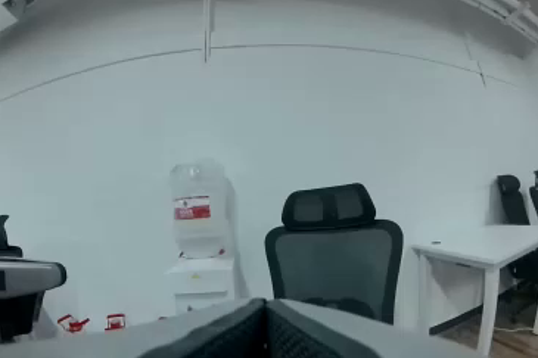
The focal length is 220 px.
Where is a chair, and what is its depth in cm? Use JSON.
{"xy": [335, 254], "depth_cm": 80.5}
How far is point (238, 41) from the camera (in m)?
1.365
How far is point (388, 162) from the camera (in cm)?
135.3
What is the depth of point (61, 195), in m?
1.180
